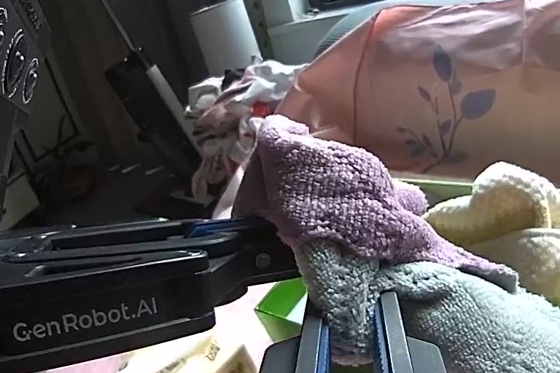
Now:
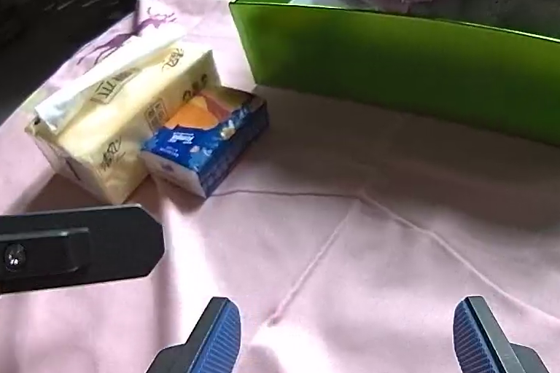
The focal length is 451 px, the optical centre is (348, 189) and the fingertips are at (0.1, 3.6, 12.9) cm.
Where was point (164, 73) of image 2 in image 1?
[205, 366]
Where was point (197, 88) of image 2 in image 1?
out of view
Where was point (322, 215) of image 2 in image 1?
out of view
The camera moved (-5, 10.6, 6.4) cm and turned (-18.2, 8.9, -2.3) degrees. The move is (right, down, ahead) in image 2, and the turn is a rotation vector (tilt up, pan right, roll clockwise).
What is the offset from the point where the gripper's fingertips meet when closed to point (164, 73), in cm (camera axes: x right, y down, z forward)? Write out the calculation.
Same point in image 1: (205, 366)
Lens distortion: too large to triangulate
Depth by eye ≈ 27.1 cm
Right of the camera ≈ -12.0 cm
Down from the camera ≈ -7.6 cm
From the fingertips = (right, down, depth) - fingertips = (-12.0, -7.6, 27.1) - (0.1, 3.6, 12.9) = (-12.1, -11.2, 14.2) cm
Is that point where the fingertips would close? no
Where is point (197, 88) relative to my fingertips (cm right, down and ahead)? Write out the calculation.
Same point in image 1: out of view, so can't triangulate
Depth by eye ≈ 29.1 cm
Right of the camera ≈ -10.3 cm
Down from the camera ≈ -6.9 cm
From the fingertips = (right, down, depth) - fingertips = (-10.3, -6.9, 29.1) - (0.1, 3.6, 12.9) = (-10.4, -10.5, 16.2) cm
Is that point where the fingertips would close? no
